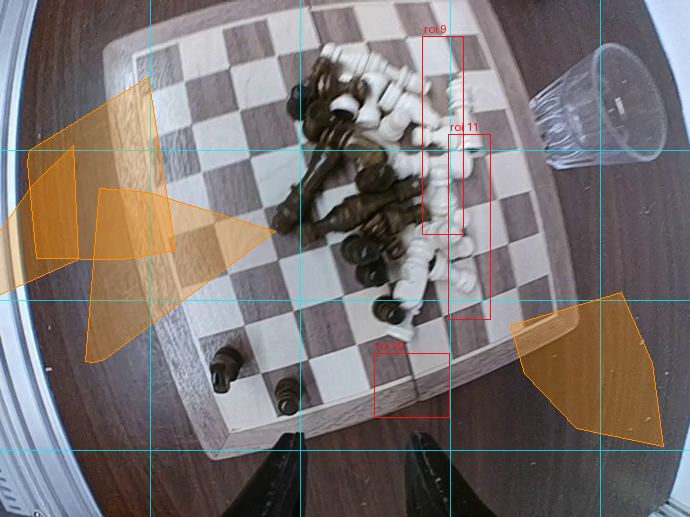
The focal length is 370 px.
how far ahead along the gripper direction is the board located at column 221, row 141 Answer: roughly 5.7 in
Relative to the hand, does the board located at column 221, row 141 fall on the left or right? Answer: left
